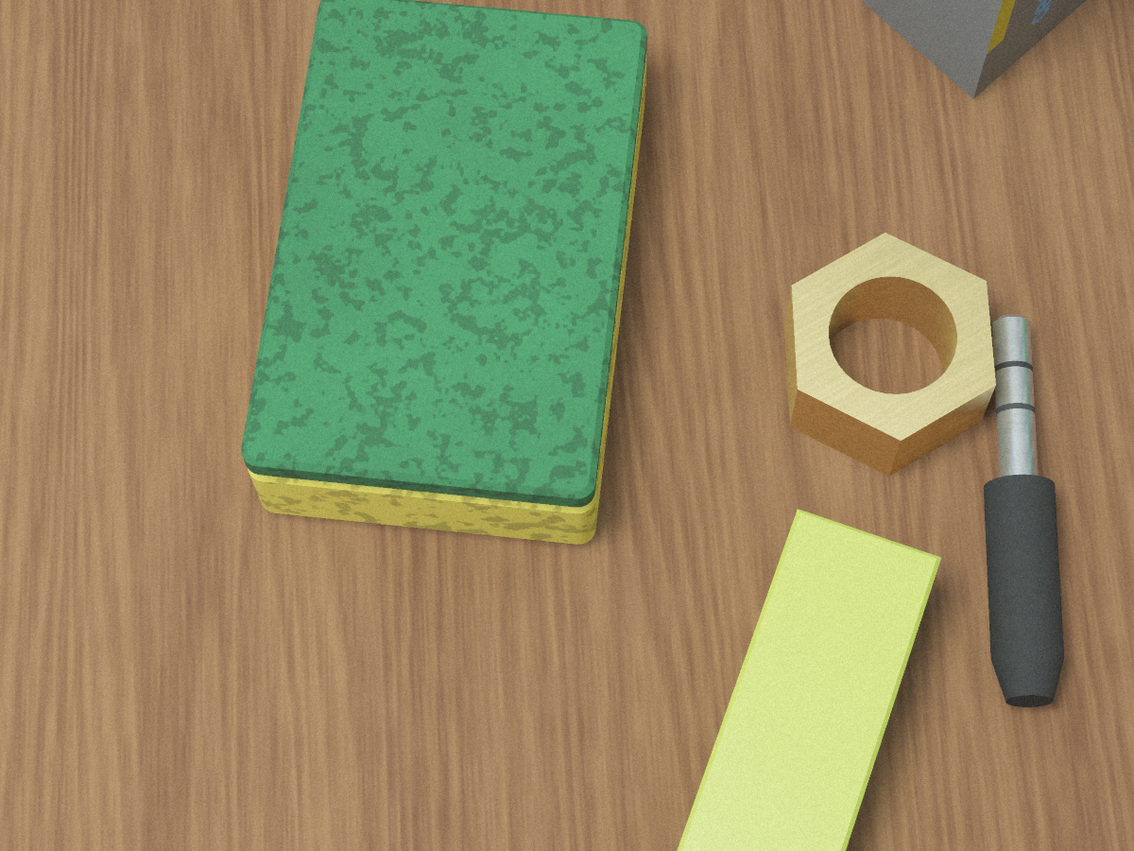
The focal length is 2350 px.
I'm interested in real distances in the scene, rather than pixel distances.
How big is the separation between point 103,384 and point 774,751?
13.2 cm

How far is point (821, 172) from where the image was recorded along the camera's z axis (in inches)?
16.26

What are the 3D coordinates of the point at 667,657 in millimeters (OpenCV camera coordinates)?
(16, 38, 381)

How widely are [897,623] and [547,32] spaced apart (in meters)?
0.115

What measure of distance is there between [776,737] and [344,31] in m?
0.139

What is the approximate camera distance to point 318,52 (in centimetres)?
39.4

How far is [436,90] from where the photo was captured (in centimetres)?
39.1

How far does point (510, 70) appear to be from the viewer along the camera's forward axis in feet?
1.287

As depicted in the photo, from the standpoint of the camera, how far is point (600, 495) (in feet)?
1.285

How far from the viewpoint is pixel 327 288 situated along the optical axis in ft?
1.241

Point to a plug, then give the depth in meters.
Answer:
(1022, 534), 0.376 meters

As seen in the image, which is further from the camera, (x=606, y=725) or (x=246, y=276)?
(x=246, y=276)

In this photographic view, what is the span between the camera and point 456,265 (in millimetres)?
379

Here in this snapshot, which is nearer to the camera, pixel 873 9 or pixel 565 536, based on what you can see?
pixel 565 536

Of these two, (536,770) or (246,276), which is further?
(246,276)

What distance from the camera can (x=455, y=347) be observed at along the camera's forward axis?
0.374 metres

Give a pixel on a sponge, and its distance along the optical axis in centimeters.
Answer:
(450, 270), 37.9 centimeters

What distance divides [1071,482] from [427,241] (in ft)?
0.374

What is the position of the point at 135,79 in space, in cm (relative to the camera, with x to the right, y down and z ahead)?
(-7.8, -6.2, 42.2)
